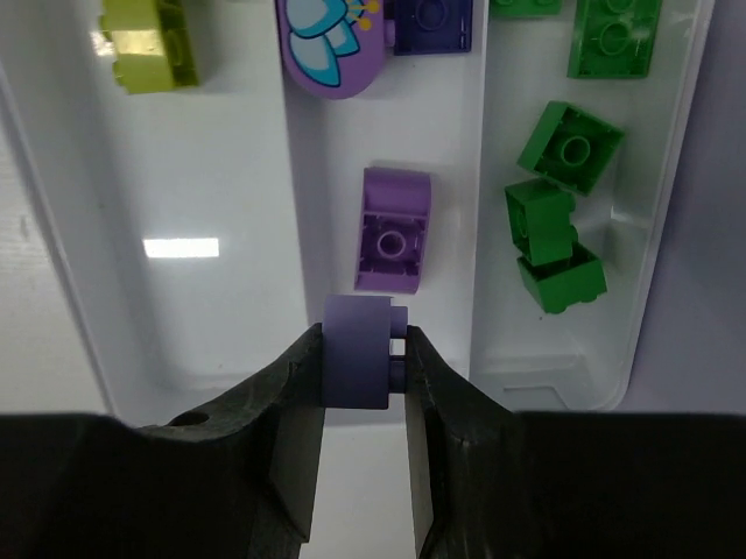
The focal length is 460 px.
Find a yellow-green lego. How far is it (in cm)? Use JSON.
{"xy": [146, 32], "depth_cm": 16.9}
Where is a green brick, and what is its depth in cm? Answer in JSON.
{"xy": [614, 29], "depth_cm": 19.4}
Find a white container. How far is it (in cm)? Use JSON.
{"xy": [241, 165], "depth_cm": 22.2}
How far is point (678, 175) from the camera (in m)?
0.20
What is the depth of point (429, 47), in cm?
19.3
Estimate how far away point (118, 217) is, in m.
0.23
